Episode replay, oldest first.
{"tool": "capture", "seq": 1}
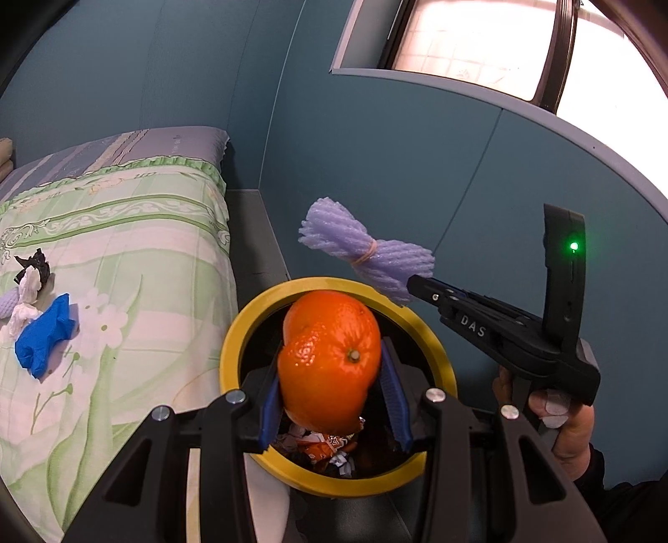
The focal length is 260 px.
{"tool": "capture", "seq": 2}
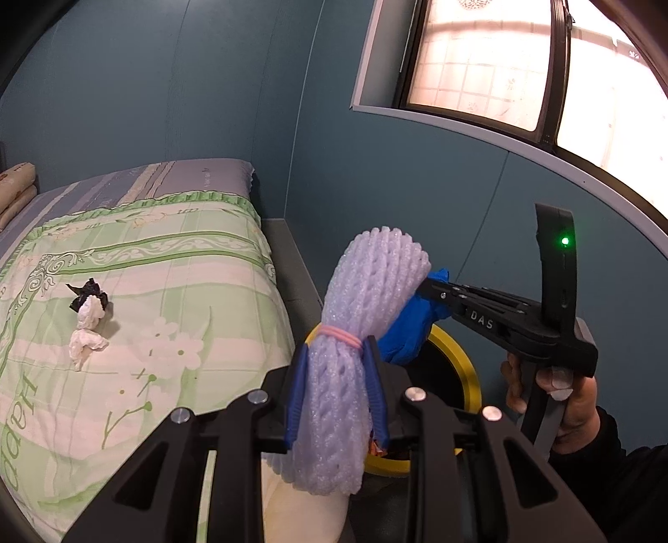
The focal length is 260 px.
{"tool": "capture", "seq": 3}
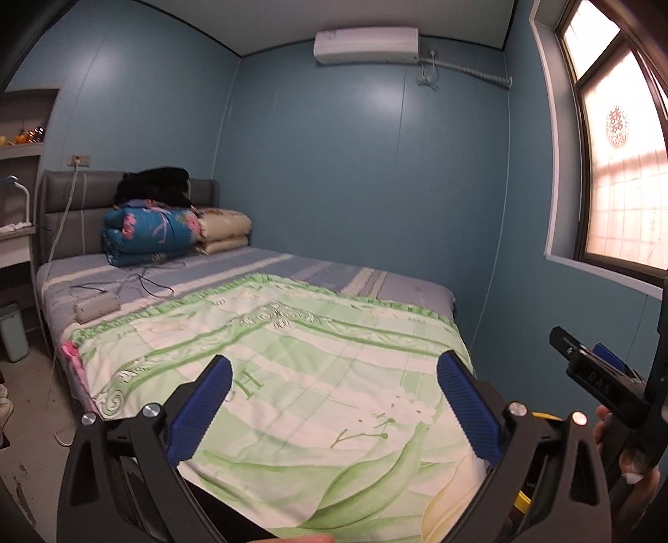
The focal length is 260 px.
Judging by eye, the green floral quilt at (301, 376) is 53.4 centimetres from the camera.
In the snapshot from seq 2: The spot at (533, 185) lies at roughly 28.8 centimetres from the camera.
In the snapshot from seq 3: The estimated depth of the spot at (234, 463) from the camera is 28.0 centimetres.
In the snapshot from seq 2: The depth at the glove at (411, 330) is 25.4 centimetres.
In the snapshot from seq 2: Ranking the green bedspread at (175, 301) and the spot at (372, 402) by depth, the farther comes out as the green bedspread at (175, 301).
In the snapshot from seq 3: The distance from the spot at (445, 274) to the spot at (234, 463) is 179.2 centimetres.
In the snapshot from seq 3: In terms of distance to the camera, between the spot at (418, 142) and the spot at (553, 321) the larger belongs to the spot at (418, 142).
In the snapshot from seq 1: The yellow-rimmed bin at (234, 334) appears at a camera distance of 24.6 centimetres.
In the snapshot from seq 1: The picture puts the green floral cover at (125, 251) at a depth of 30.2 centimetres.
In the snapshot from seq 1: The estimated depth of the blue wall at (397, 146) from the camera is 45.7 centimetres.
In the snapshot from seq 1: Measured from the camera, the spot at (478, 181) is 31.4 centimetres away.
